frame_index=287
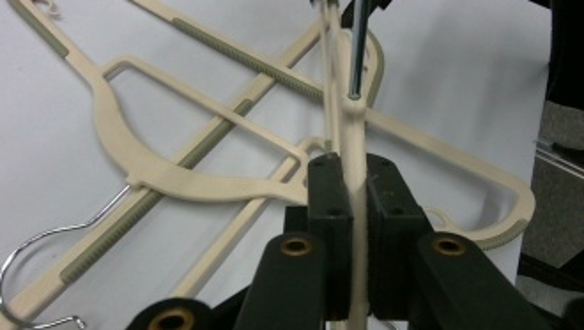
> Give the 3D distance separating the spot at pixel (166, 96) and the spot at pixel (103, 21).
8.7 cm
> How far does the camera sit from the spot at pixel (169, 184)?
21.8 cm
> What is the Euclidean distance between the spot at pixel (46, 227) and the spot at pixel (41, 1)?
18.7 cm
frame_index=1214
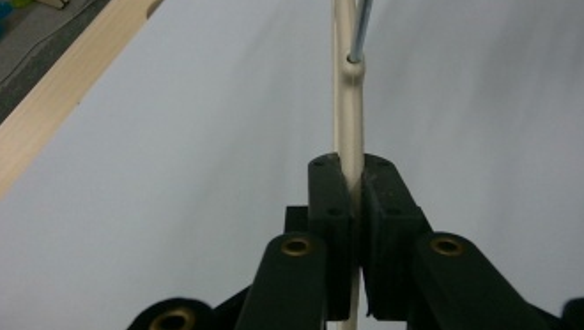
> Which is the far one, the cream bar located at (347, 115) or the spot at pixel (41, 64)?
the spot at pixel (41, 64)
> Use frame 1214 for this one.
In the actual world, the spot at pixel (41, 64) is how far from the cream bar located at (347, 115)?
170.4 cm
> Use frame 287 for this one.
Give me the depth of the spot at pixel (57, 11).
29.0 cm
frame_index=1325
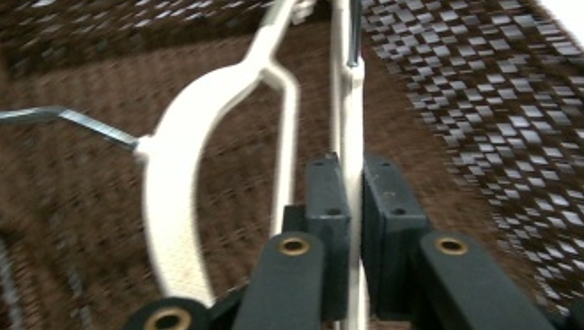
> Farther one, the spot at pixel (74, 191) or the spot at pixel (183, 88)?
the spot at pixel (183, 88)
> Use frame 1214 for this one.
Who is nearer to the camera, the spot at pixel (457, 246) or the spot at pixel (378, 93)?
the spot at pixel (457, 246)
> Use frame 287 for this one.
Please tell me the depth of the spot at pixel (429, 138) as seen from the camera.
26.4 cm
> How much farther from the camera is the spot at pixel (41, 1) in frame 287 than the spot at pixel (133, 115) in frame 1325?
5.3 cm
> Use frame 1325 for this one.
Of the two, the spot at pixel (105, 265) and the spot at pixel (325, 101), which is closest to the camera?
the spot at pixel (105, 265)
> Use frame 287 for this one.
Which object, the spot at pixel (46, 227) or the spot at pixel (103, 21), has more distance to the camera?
the spot at pixel (103, 21)
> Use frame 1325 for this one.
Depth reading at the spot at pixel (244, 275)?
21.3 cm
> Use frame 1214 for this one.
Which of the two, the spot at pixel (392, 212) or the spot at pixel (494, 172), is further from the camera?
the spot at pixel (494, 172)
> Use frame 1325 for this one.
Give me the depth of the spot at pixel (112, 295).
19.6 cm
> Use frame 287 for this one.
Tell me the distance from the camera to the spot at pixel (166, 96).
26.1 cm
